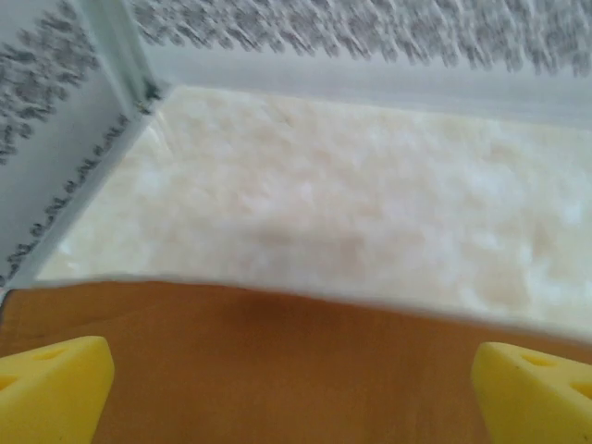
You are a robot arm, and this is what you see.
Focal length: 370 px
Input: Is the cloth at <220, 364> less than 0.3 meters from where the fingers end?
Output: yes
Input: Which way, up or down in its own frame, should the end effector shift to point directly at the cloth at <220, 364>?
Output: down
